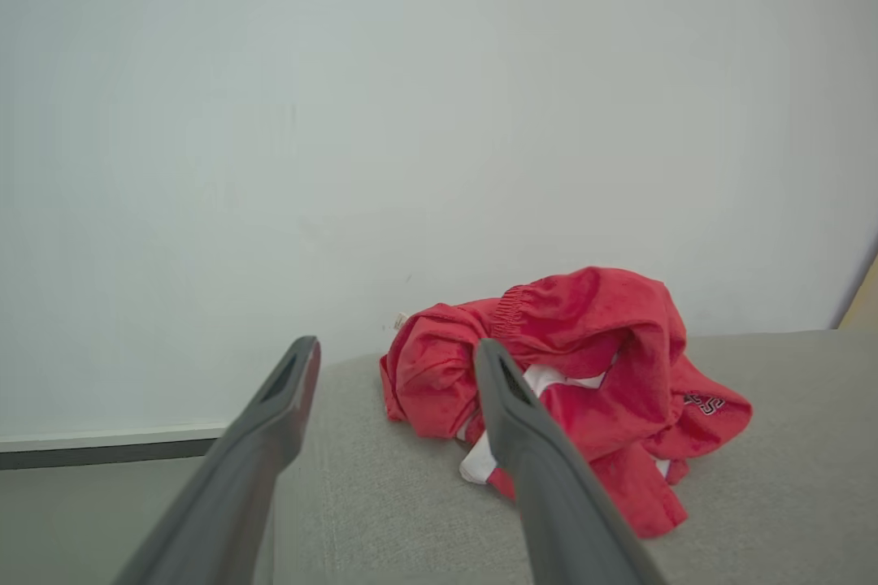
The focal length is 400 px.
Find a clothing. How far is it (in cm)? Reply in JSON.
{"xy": [598, 357], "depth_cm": 25.5}
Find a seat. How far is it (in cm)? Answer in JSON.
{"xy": [776, 504], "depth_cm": 26.5}
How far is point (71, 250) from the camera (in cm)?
54.9
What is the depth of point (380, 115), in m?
0.567
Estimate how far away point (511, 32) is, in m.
0.557
